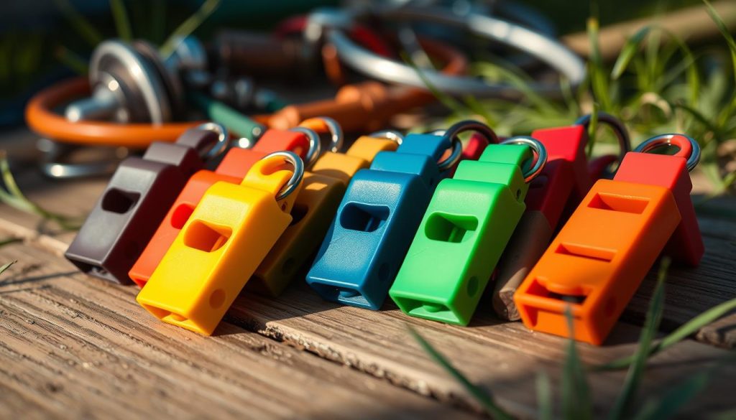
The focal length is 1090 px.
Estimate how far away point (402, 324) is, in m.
0.255
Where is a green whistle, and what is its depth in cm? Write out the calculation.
Position in the image: (465, 233)
Opposite edges: (417, 316), (522, 138)
Size in the image = sqrt((522 - 417)^2 + (316 - 138)^2) = 207 px
True size ≈ 4.8 cm
Distance = focal length * true size / size in the image = 1090 * 4.8 / 207 = 25.3 cm
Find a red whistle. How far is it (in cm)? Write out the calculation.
Position in the image: (550, 203)
Opposite edges: (494, 309), (600, 113)
Size in the image = sqrt((600 - 494)^2 + (309 - 113)^2) = 223 px
True size ≈ 5.5 cm
Distance = focal length * true size / size in the image = 1090 * 5.5 / 223 = 26.9 cm
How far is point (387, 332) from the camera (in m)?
0.252
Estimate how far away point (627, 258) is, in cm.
23.7
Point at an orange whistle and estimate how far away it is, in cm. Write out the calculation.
Position in the image: (614, 243)
Opposite edges: (539, 330), (696, 143)
Size in the image = sqrt((696 - 539)^2 + (330 - 143)^2) = 244 px
True size ≈ 5.5 cm
Distance = focal length * true size / size in the image = 1090 * 5.5 / 244 = 24.6 cm
